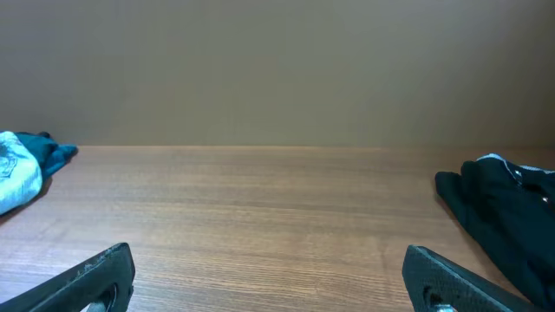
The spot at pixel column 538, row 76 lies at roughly 50 cm from the camera.
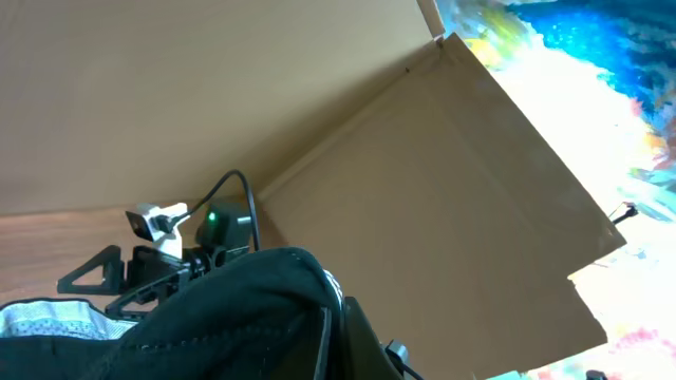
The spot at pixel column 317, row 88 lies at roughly 75 cm from the camera.
